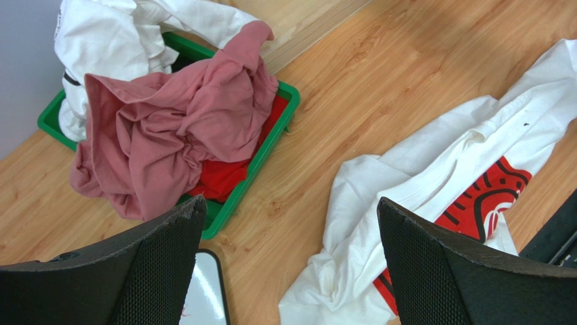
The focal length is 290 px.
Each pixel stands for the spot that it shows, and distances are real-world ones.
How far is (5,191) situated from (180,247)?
62.1 cm

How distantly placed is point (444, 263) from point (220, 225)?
0.336 m

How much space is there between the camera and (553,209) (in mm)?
387

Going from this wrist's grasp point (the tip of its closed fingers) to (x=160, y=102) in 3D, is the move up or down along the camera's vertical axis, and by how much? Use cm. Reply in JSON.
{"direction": "up", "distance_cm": 8.6}

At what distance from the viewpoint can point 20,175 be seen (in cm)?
52.6

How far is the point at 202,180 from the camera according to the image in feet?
1.312

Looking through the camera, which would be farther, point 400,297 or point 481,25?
point 481,25

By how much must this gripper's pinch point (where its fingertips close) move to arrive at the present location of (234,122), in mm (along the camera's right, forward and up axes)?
(-72, 217, 72)

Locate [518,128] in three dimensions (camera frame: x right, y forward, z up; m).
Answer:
(0.299, 0.382, 0.049)

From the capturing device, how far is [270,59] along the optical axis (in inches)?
18.66

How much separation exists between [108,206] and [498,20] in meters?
0.719

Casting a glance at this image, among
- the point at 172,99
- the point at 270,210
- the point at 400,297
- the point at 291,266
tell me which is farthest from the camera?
the point at 270,210

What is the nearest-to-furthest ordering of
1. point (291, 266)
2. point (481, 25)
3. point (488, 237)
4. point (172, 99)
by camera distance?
point (172, 99)
point (488, 237)
point (291, 266)
point (481, 25)

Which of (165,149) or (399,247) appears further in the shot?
(165,149)

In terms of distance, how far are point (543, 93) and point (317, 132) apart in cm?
31.1

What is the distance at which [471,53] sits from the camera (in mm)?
470

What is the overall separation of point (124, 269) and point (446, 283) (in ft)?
0.286

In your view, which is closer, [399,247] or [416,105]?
[399,247]

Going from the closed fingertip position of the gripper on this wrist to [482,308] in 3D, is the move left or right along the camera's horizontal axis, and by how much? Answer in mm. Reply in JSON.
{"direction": "right", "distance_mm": 44}

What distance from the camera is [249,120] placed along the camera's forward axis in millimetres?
406

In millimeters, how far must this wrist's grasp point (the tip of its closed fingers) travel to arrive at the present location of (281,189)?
301

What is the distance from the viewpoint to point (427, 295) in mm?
92

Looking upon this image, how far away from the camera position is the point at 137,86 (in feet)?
1.133

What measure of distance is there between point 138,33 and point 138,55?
0.029 meters

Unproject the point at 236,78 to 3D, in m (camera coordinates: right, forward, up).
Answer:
(-0.065, 0.340, 0.101)

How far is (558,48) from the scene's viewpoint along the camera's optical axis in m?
0.425

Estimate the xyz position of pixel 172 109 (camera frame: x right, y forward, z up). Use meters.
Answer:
(-0.139, 0.339, 0.065)
